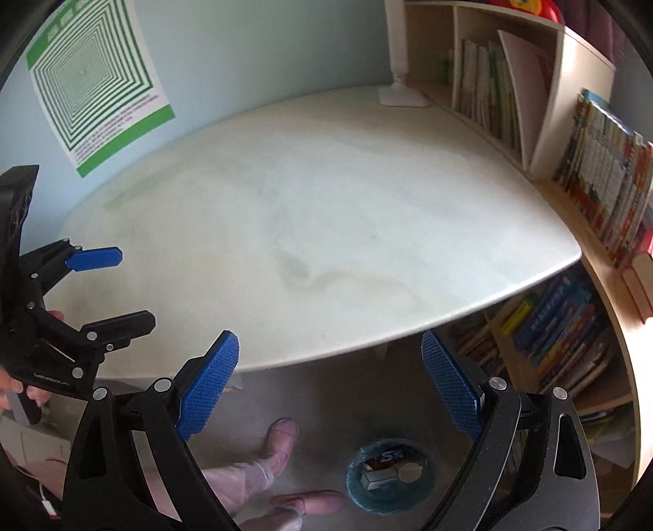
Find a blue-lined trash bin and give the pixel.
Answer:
(390,476)

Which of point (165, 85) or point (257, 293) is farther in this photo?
point (165, 85)

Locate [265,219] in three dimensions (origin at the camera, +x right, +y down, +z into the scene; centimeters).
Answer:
(-8.2, -6.1, 31.4)

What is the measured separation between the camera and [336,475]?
2.180 feet

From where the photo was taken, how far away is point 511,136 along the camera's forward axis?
0.363m

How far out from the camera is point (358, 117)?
470 mm

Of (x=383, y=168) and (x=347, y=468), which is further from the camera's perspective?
(x=347, y=468)

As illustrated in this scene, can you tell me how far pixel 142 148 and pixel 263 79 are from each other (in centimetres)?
41.0

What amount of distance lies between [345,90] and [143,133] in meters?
0.591

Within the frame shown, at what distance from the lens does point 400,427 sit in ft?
2.428

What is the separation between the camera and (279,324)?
0.228 metres

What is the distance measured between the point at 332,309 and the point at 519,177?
37.0 centimetres

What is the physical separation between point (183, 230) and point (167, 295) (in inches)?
4.40

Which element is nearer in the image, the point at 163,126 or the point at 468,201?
the point at 468,201

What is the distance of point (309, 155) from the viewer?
39.2 centimetres

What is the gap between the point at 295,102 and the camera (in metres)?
0.561

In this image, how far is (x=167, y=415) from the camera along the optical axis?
0.062m

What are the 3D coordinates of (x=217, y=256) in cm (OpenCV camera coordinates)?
(-13.9, -1.2, 28.9)

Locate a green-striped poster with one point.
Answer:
(98,77)
